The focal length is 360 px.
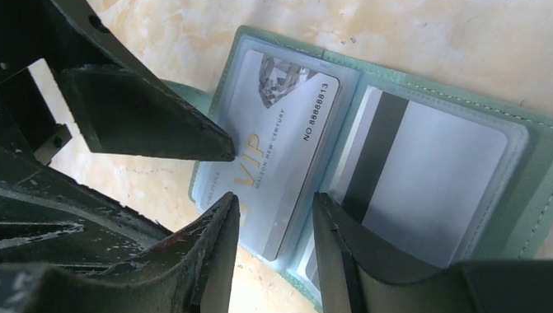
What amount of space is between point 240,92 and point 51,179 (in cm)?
9.2

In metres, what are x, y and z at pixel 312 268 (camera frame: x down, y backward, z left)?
(0.048, -0.154, -0.016)

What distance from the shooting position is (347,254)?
83 mm

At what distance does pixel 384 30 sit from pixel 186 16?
5.38 inches

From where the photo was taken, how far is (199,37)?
0.217 m

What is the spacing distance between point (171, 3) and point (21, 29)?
4.31 inches

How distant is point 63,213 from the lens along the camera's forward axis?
108mm

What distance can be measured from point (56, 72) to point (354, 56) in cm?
13.0

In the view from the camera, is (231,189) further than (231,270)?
Yes

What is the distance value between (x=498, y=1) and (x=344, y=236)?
0.311ft

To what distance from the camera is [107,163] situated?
0.289 m

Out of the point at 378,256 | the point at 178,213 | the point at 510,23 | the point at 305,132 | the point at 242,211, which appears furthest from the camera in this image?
the point at 178,213

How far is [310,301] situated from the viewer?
6.36 inches

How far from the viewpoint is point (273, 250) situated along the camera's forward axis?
16.1 centimetres

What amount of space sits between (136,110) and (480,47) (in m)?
0.141

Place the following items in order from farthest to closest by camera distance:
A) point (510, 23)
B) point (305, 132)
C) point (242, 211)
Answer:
point (242, 211), point (305, 132), point (510, 23)

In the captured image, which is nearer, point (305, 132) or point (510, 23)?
point (510, 23)

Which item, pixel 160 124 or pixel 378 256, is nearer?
pixel 378 256

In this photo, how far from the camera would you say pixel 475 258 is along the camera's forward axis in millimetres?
116

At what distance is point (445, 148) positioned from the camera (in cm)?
11.2

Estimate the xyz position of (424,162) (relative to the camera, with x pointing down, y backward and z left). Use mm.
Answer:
(2, -117, -49)

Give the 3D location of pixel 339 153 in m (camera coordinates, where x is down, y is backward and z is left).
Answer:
(-0.001, -0.147, -0.026)

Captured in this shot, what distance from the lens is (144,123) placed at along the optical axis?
167mm
